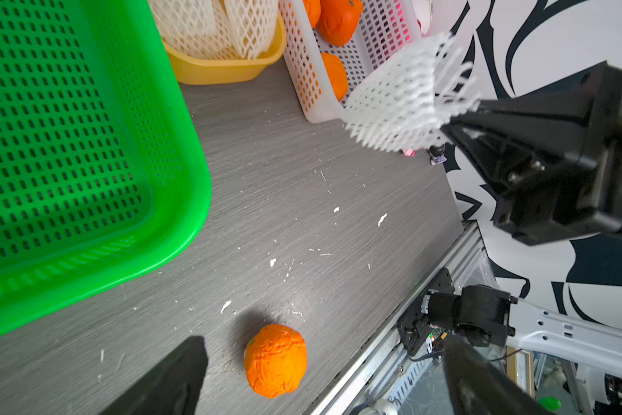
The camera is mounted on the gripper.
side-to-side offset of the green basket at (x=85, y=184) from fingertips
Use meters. Left by 0.219 meters.
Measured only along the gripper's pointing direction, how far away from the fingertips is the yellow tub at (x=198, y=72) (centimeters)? 24.6 centimeters.
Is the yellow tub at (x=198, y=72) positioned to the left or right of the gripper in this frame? Left.
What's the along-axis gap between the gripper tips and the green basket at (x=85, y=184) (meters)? 0.155 meters.
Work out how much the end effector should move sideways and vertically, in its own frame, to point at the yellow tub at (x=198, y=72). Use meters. Left by 0.133 meters, then up by 0.094 meters.
